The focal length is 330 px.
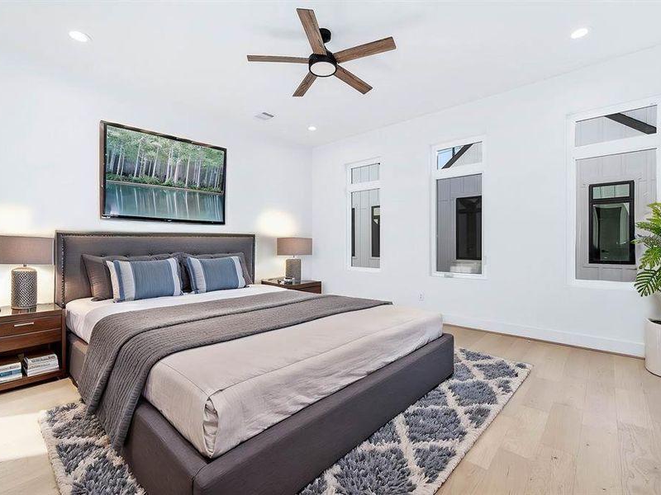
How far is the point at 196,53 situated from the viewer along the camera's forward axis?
9.89 ft

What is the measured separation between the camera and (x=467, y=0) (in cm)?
240

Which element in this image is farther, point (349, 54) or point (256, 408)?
point (349, 54)

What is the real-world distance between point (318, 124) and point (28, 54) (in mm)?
3097

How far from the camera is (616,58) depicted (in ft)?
10.4

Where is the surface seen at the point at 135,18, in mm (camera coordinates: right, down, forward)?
(-1493, -1753, 2568)

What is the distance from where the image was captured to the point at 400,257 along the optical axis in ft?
15.9

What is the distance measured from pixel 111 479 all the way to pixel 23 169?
2967 millimetres

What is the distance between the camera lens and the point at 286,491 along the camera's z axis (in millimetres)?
1415

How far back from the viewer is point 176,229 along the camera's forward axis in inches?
163

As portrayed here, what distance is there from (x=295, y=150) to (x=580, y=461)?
5197 mm

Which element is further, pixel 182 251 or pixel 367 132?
pixel 367 132

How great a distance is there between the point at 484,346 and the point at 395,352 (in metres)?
1.87

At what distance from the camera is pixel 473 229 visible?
4.23 metres

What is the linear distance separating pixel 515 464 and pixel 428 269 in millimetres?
2979

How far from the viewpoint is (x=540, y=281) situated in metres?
3.63

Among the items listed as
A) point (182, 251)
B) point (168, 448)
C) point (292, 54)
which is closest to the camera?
point (168, 448)

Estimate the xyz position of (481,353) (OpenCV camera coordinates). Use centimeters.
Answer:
(148, 104, 325)

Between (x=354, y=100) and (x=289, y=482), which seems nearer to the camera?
(x=289, y=482)

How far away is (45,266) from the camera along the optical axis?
3227 mm

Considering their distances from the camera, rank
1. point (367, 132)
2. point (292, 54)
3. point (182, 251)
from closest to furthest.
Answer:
point (292, 54) → point (182, 251) → point (367, 132)

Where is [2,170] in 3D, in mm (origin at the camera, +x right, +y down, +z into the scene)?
(-2903, -685, 2991)

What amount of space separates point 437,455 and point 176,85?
159 inches
